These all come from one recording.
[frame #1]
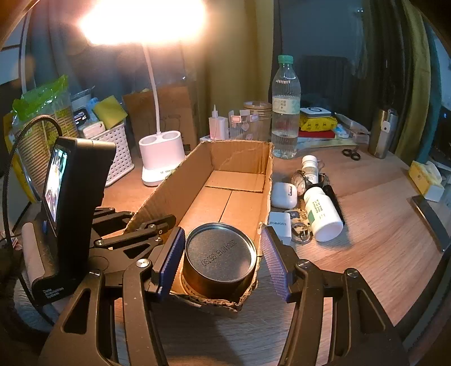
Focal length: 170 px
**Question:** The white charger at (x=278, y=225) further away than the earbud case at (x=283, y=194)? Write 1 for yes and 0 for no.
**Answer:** 0

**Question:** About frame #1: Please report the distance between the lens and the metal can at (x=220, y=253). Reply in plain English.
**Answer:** Looks like 5 inches.

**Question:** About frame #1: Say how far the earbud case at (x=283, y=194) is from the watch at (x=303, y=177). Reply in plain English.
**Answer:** roughly 2 inches

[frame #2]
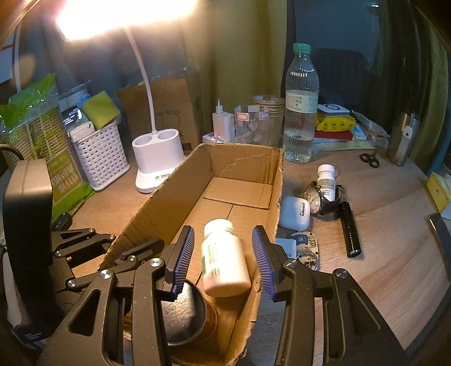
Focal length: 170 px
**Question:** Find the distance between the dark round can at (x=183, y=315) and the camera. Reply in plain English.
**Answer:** About 3 inches.

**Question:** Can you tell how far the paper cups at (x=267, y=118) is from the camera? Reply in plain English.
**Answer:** I'd estimate 11 inches.

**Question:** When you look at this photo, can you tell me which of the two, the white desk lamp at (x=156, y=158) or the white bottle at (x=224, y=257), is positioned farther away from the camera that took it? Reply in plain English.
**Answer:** The white desk lamp is further away.

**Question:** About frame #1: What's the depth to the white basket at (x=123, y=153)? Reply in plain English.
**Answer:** It's roughly 13 inches from the lens.

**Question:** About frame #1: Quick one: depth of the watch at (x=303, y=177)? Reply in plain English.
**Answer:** It's about 10 inches away.

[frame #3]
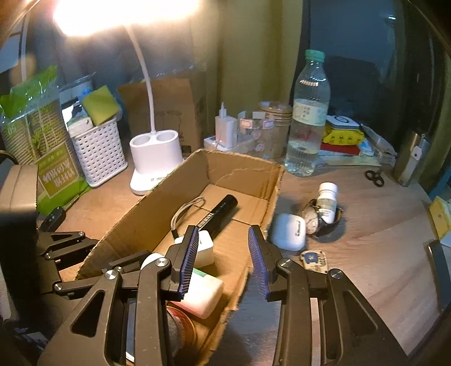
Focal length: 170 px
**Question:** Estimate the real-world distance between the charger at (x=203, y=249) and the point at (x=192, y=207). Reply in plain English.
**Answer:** I get 4 inches.

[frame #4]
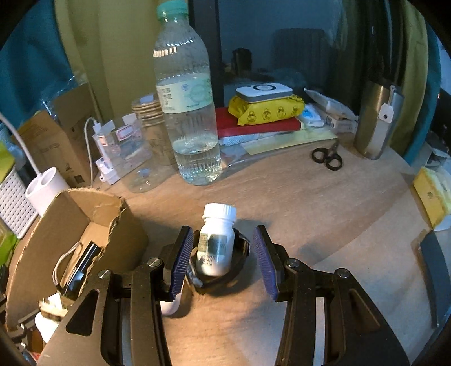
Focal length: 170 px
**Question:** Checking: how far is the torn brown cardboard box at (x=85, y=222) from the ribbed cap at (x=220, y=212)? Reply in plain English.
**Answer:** About 8 inches, straight-line.

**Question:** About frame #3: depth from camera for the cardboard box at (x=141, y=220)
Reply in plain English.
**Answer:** The depth is 7 inches.

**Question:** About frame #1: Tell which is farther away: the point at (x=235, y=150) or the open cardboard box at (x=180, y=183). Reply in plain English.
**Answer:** The point at (x=235, y=150) is more distant.

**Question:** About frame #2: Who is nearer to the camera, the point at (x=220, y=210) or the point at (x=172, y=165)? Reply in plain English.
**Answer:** It looks like the point at (x=220, y=210) is nearer.

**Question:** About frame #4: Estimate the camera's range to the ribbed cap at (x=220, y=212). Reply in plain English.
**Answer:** It's 6 inches away.

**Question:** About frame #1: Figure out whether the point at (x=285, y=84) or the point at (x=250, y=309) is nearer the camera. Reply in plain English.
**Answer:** That's the point at (x=250, y=309).

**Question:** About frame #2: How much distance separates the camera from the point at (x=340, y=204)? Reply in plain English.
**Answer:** Roughly 8 inches.

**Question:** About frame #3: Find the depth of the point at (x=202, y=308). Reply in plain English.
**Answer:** I'd say 4 inches.

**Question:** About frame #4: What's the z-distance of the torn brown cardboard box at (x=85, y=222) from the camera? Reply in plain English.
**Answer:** Estimated at 7 inches.

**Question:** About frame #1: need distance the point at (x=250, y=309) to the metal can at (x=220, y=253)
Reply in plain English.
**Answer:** Around 3 inches, point to point.

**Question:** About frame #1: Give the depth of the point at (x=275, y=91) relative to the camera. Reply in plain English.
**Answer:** Roughly 12 inches from the viewpoint.

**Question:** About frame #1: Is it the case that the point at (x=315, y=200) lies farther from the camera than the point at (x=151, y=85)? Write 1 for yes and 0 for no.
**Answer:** 0

